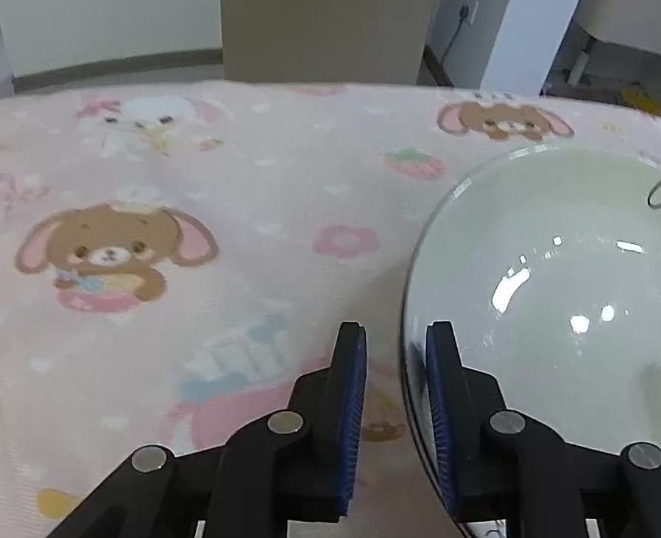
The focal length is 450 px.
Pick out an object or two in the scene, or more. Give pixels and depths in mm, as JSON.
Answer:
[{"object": "white plate", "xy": [581, 312], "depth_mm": 173}]

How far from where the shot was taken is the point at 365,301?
0.585 feet

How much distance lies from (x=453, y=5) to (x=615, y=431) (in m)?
1.576

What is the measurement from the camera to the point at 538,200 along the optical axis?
186mm

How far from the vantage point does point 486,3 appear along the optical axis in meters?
1.135

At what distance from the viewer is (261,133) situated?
0.762 feet

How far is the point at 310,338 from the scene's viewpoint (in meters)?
0.168

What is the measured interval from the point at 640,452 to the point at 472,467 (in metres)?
0.032

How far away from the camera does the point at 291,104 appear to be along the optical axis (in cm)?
24.7

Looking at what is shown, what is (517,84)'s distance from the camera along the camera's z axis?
4.224ft

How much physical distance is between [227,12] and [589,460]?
3.578 feet

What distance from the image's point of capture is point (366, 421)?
151 mm

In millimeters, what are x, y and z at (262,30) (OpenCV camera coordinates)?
(-178, -557, 964)

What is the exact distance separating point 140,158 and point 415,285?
0.518ft

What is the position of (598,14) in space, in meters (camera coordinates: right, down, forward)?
(0.835, -0.802, 1.083)

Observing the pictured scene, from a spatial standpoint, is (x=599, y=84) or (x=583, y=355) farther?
(x=599, y=84)

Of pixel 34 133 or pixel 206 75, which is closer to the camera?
pixel 34 133

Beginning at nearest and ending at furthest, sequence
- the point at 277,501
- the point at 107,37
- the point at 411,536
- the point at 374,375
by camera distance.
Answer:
the point at 277,501 < the point at 411,536 < the point at 374,375 < the point at 107,37
